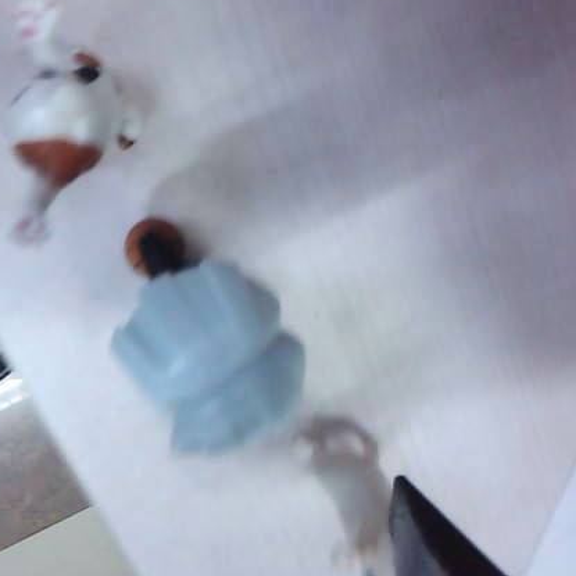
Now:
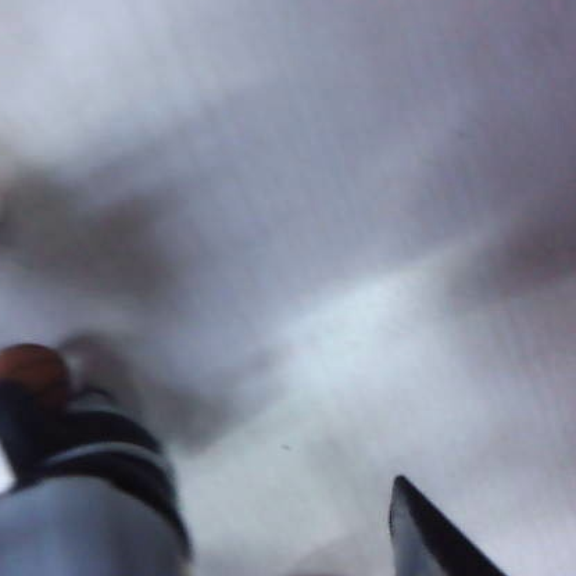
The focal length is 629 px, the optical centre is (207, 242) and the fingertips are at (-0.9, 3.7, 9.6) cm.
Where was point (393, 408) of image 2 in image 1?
[391, 287]
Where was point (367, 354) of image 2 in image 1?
[373, 246]
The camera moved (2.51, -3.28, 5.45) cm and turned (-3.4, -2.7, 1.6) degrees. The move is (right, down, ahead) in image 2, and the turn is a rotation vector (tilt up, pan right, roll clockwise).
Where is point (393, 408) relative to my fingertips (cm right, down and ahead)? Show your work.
In image 1: (391, 287)
Lens distortion: small
With the camera's turn undone = (391, 287) rotated by (3.4, 2.7, -1.6) degrees = (424, 244)
Parallax in y = 244 - 408 = -164 px
Pixels from centre = 244 - 242 = 2 px
Depth = (focal length × move down - pixels from centre × move ahead) / parallax = (629 × (-3.28) - 2 × 5.45) / (-164) = (-2063.12 - 10.9) / (-164) = -2074.02 / (-164) = 12.6 cm
Right of the camera = (x - centre x) × depth / focal length = (393 - 207) × 12.6 / 629 = 3.7 cm
Down from the camera = (y - centre y) × depth / focal length = (408 - 242) × 12.6 / 629 = 3.3 cm
Offset = (right, down, depth) - fingertips = (3.7, 3.3, 12.6) - (-0.9, 3.7, 9.6) = (4.6, -0.4, 3.0) cm
Is that point where the fingertips would close? no
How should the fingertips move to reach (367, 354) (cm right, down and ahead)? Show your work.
In image 1: (373, 246)
Lens distortion: small
With the camera's turn undone = (373, 246) rotated by (3.4, 2.7, -1.6) degrees = (405, 203)
Parallax in y = 203 - 354 = -151 px
Pixels from centre = 203 - 242 = -39 px
Depth = (focal length × move down - pixels from centre × move ahead) / parallax = (629 × (-3.28) - (-39) × 5.45) / (-151) = (-2063.12 - (-212.55)) / (-151) = -1850.57 / (-151) = 12.3 cm
Right of the camera = (x - centre x) × depth / focal length = (367 - 207) × 12.3 / 629 = 3.1 cm
Down from the camera = (y - centre y) × depth / focal length = (354 - 242) × 12.3 / 629 = 2.2 cm
Offset = (right, down, depth) - fingertips = (3.1, 2.2, 12.3) - (-0.9, 3.7, 9.6) = (4.0, -1.5, 2.7) cm
Is that point where the fingertips would close? no
